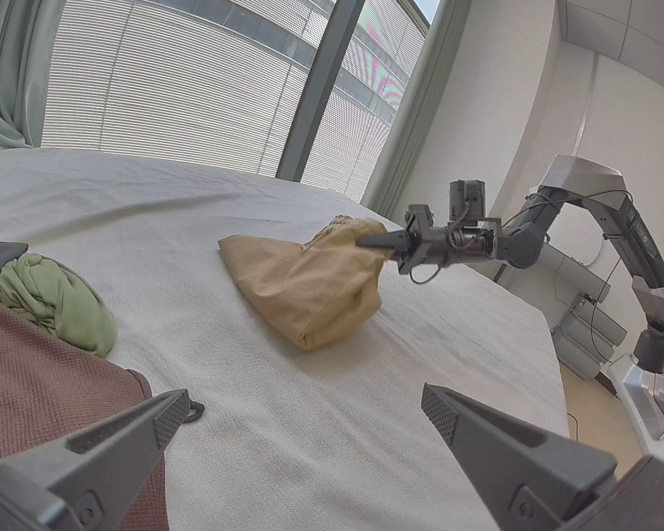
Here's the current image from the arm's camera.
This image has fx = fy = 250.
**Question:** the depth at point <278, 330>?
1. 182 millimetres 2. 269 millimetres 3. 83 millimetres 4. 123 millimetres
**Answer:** 2

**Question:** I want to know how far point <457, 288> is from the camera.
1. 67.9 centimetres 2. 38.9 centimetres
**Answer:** 1

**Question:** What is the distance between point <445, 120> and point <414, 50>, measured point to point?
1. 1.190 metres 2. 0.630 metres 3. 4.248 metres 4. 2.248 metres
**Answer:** 2

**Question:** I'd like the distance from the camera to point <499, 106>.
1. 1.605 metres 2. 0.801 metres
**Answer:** 1

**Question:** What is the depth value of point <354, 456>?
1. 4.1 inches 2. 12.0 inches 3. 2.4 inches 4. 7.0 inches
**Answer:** 4

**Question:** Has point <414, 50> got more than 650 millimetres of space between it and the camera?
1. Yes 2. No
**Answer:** 1

